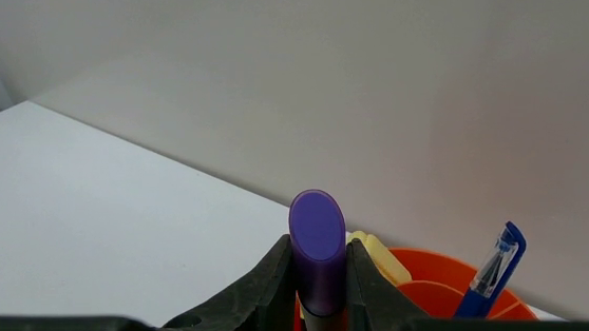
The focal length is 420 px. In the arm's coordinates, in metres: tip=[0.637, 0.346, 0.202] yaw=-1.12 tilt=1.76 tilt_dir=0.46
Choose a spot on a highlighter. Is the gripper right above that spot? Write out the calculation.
Highlighter: pixel (317, 234)
Going straight down, the gripper lands at: (321, 247)
Error right in the picture ≈ -0.002 m
Error up in the picture ≈ -0.015 m (measured parallel to the ground, though from here the point appears above the landing spot)
Picture right, in the arm's axes = (cos(yaw), sin(yaw)) = (cos(-1.12), sin(-1.12)) = (0.436, -0.900)
Picture up, in the arm's axes = (-sin(yaw), cos(yaw)) = (0.900, 0.436)
Move = error right * picture right + error up * picture up = -0.002 * (0.436, -0.900) + (-0.015) * (0.900, 0.436) = (-0.014, -0.005) m
Goal = tip + move = (0.637, 0.346) + (-0.014, -0.005) = (0.623, 0.341) m
Length of the move = sqrt((-0.014)^2 + (-0.005)^2) = 0.015 m
Lined up (within 0.02 m)? 0.015 < 0.02, so yes
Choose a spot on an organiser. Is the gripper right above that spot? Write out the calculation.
Organiser: pixel (455, 296)
Going straight down, the gripper lands at: (321, 247)
Error right in the picture ≈ 0.068 m
Error up in the picture ≈ 0.024 m (measured parallel to the ground, though from here the point appears below the landing spot)
Picture right, in the arm's axes = (cos(yaw), sin(yaw)) = (cos(-1.12), sin(-1.12)) = (0.436, -0.900)
Picture up, in the arm's axes = (-sin(yaw), cos(yaw)) = (0.900, 0.436)
Move = error right * picture right + error up * picture up = 0.068 * (0.436, -0.900) + 0.024 * (0.900, 0.436) = (0.051, -0.051) m
Goal = tip + move = (0.637, 0.346) + (0.051, -0.051) = (0.688, 0.295) m
Length of the move = sqrt(0.051^2 + (-0.051)^2) = 0.072 m
Lined up (within 0.02 m)? 0.072 >= 0.02, so no
